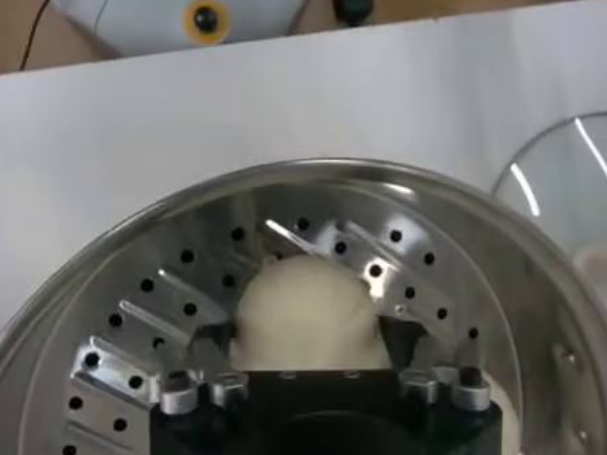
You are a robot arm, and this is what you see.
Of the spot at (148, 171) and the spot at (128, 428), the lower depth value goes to the spot at (128, 428).
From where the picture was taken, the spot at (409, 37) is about 409mm away.
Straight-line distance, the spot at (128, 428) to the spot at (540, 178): 416mm.
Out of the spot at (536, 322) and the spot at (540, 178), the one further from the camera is the spot at (540, 178).
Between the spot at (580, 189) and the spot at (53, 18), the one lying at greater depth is the spot at (53, 18).
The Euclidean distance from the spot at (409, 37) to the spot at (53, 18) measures 1039mm.
